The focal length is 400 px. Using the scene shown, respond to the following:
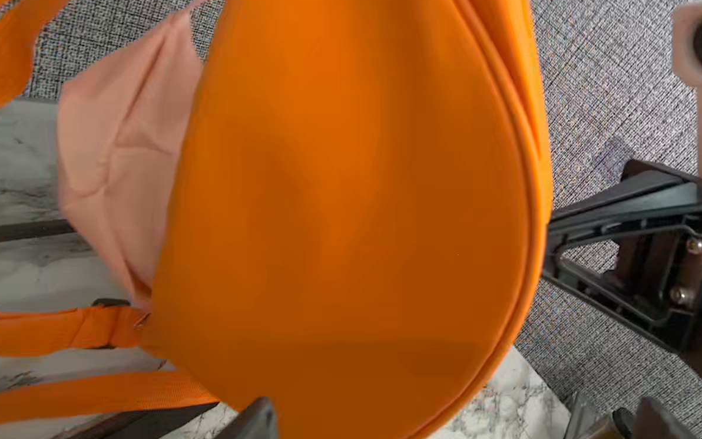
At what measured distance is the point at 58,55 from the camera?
1.771 feet

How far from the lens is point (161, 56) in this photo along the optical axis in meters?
0.23

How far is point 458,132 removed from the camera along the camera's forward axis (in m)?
0.10

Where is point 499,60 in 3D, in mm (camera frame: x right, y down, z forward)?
(38, -39, 94)

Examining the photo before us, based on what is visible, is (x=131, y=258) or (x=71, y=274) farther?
(x=71, y=274)

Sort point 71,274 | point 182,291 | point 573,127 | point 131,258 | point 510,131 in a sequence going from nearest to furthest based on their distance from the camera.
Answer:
point 510,131, point 182,291, point 131,258, point 71,274, point 573,127

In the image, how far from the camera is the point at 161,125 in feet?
0.81

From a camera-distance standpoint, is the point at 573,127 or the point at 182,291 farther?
the point at 573,127

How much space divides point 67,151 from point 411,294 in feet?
0.67

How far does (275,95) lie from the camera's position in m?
0.14

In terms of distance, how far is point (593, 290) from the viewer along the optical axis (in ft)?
0.48

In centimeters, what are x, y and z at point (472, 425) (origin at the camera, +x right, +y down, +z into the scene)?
(15.9, 24.7, 50.1)

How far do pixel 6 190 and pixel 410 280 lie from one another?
1.477 ft

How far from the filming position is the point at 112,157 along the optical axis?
24.5 cm

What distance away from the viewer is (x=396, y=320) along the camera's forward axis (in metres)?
0.13

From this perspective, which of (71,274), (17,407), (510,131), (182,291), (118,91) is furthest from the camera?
(71,274)

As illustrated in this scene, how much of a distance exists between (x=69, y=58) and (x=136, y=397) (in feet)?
1.31

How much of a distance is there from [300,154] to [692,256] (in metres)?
0.15

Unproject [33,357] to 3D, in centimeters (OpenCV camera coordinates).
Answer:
(-22.2, 9.2, 36.1)

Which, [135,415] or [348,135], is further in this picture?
[135,415]

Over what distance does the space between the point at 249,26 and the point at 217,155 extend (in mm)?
47

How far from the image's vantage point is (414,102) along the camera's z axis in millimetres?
111

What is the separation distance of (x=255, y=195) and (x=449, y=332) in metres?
0.08
